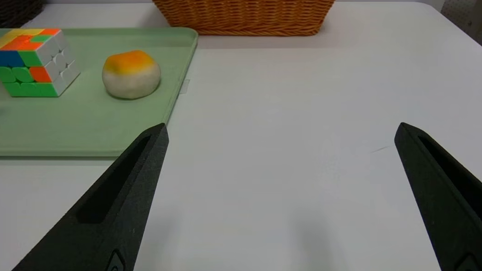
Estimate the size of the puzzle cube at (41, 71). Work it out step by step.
Physical span ≈ 8.7 cm
Endpoints: (14, 29), (57, 96)
Span in pixels = sqrt((57 - 14)^2 + (96 - 29)^2) = 80 px
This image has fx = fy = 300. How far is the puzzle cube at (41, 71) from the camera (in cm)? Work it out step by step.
Depth = focal length * physical span / span in pixels = 300 * 8.7 / 80 = 32.6 cm
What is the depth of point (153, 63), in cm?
33.2
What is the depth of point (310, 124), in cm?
29.9
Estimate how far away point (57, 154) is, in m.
0.260
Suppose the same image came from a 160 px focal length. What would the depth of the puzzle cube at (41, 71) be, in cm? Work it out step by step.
Depth = focal length * physical span / span in pixels = 160 * 8.7 / 80 = 17.4 cm
